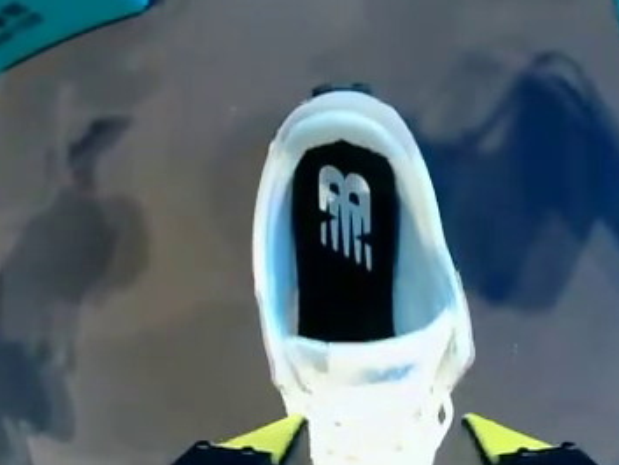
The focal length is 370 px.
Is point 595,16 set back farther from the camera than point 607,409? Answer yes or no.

no

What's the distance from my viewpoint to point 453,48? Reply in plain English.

I'd estimate 231 mm.

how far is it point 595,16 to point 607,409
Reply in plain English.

384 mm

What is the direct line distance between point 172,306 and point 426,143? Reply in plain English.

Estimated: 219 mm.

